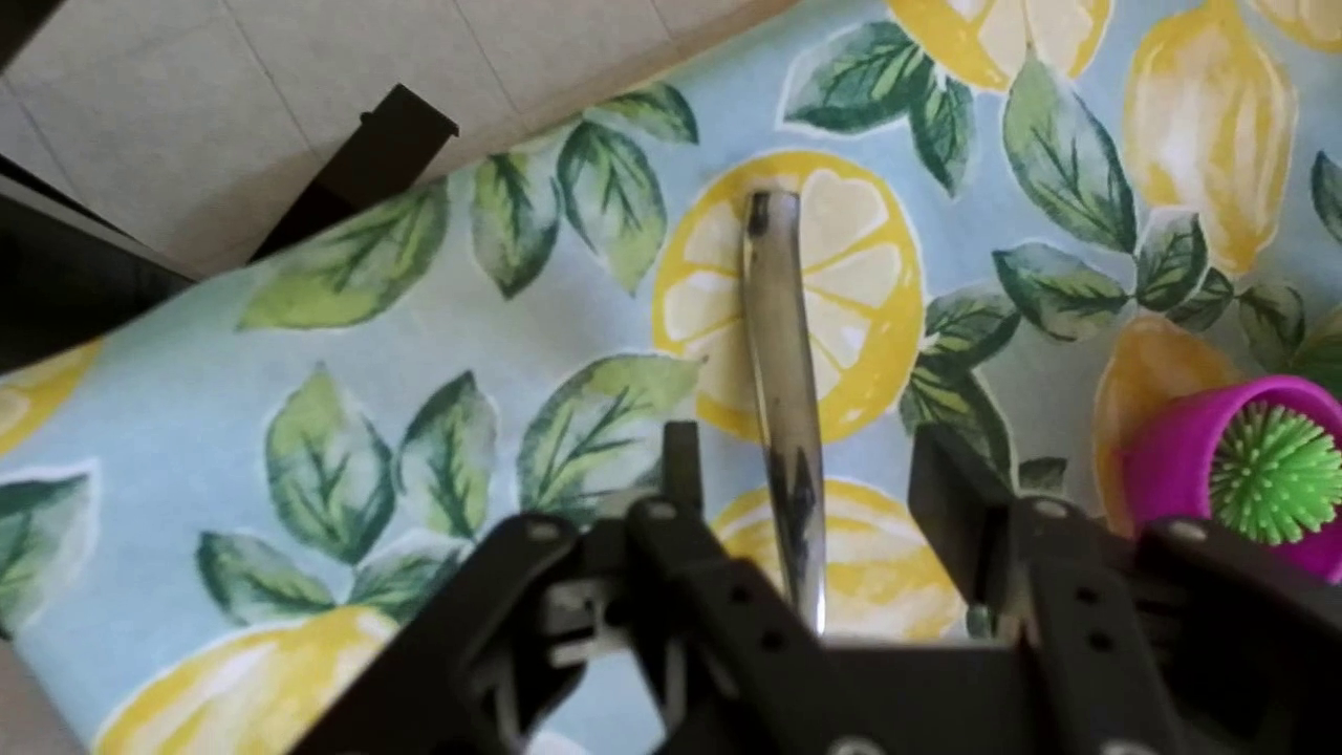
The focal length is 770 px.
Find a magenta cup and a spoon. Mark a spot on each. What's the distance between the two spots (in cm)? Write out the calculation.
Magenta cup: at (1174, 450), depth ≈ 20.3 cm
Spoon: at (781, 366), depth ≈ 19.0 cm
Gap in the image plane ≈ 10.8 cm
Depth gap = 20.3 - 19.0 = 1.3 cm
Total distance = √(gap in the image plane² + depth gap²) = √(10.8² + 1.3²) = 10.9 cm
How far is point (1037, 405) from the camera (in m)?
0.218
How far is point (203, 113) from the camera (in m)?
0.842
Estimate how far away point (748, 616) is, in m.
0.092
